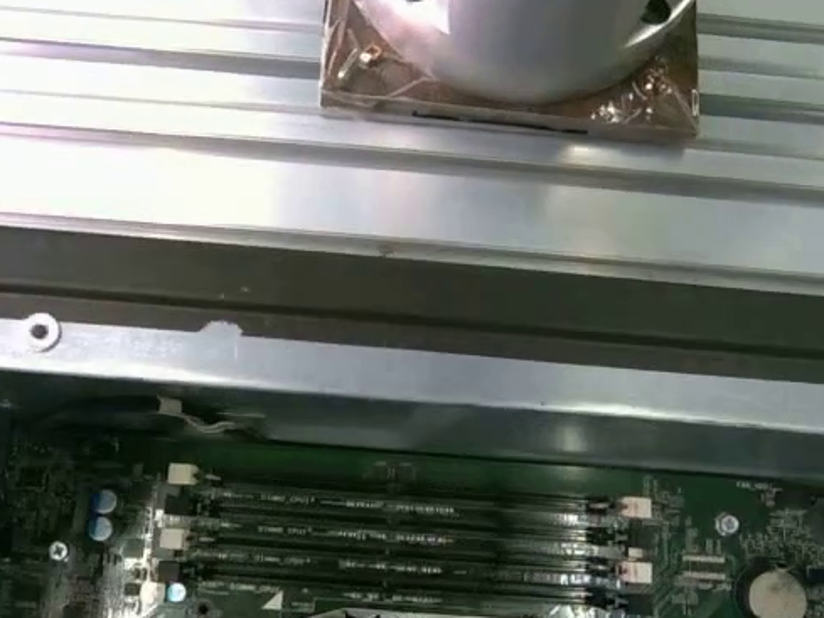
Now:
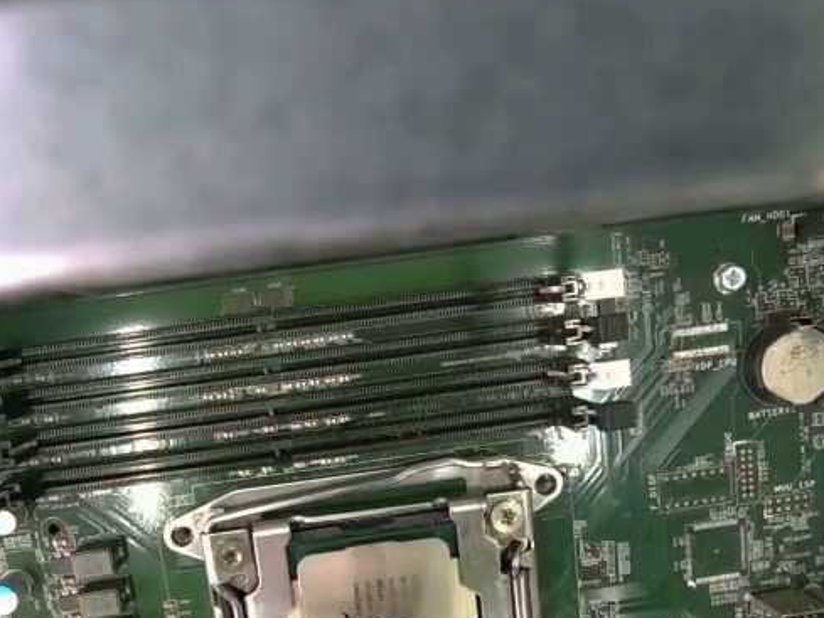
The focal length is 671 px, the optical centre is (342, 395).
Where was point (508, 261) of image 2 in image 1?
[569, 481]
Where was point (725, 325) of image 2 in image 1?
[723, 558]
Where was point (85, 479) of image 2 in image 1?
[240, 574]
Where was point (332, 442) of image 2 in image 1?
[425, 585]
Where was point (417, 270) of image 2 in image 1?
[505, 474]
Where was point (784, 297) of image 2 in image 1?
[767, 546]
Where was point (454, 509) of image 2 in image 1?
out of view
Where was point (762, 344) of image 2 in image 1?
[750, 577]
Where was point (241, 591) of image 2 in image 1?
out of view
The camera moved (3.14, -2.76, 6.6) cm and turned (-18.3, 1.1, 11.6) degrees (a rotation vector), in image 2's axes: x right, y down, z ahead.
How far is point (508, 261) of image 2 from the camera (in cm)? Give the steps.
Same point in image 1: (569, 481)
Lens distortion: small
With the camera's turn undone = (569, 481) rotated by (18.3, -1.1, -11.6) degrees = (550, 219)
Disparity in x = 550 - 508 = 42 px
Pixels from centre = 550 - 342 = 208 px
Depth = (focal length * move right - pixels from centre * move ahead) / disparity = (671 * 3.14 - 208 * 6.6) / 42 = (2106.94 - 1372.8) / 42 = 734.14 / 42 = 17.5 cm
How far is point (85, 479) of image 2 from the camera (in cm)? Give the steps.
Same point in image 1: (240, 574)
Lens distortion: small
With the camera's turn undone = (240, 574) rotated by (18.3, -1.1, -11.6) degrees = (246, 375)
Disparity in x = 246 - 85 = 161 px
Pixels from centre = 246 - 342 = -96 px
Depth = (focal length * move right - pixels from centre * move ahead) / disparity = (671 * 3.14 - (-96) * 6.6) / 161 = (2106.94 - (-633.6)) / 161 = 2740.54 / 161 = 17.0 cm
